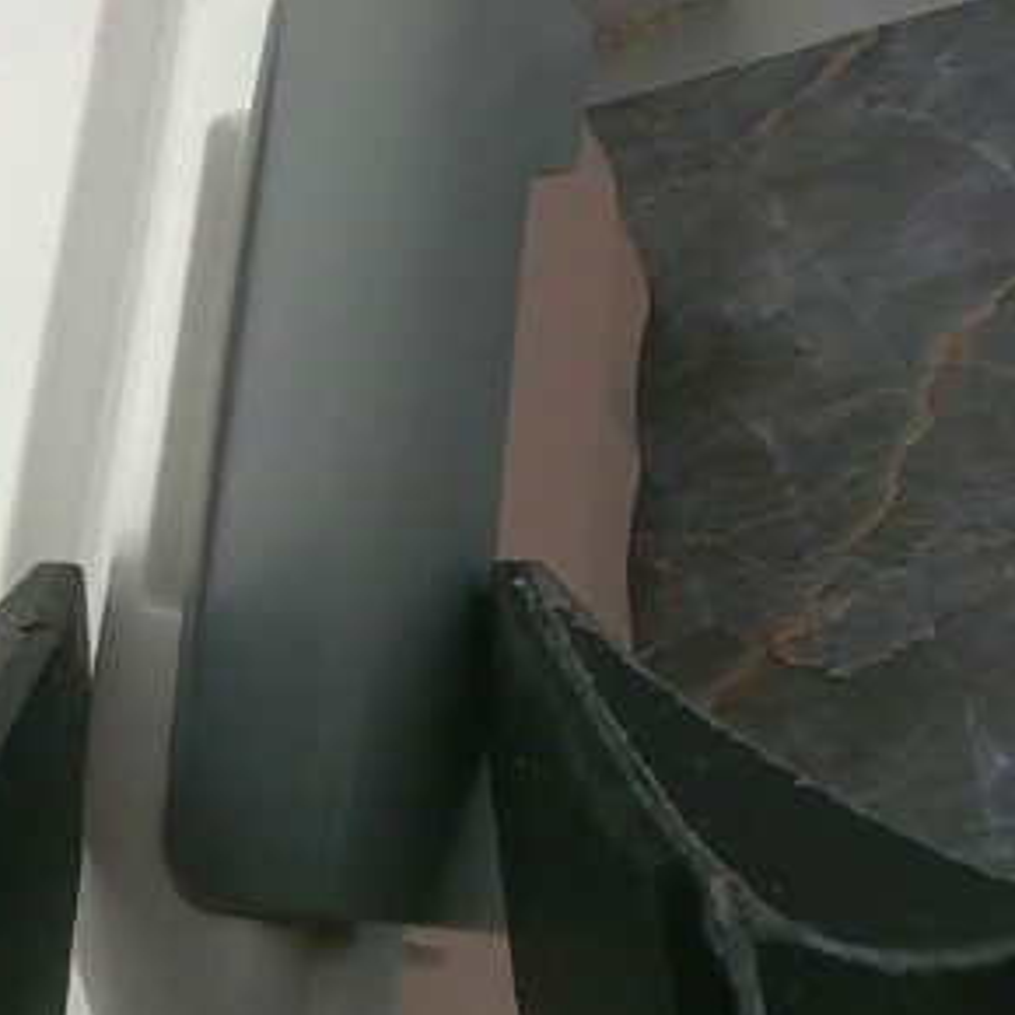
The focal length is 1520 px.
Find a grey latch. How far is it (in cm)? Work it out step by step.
Position in the image: (425, 33)
Edges: (225, 395), (500, 423)
Span in pixels = √((500 − 225)² + (423 − 395)²) = 276 px
True span ≈ 2.6 cm
Distance = focal length × true span ÷ span in pixels = 1520 × 2.6 ÷ 276 = 14.3 cm
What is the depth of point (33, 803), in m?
0.100
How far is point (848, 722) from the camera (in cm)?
26.0
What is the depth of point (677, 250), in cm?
30.6
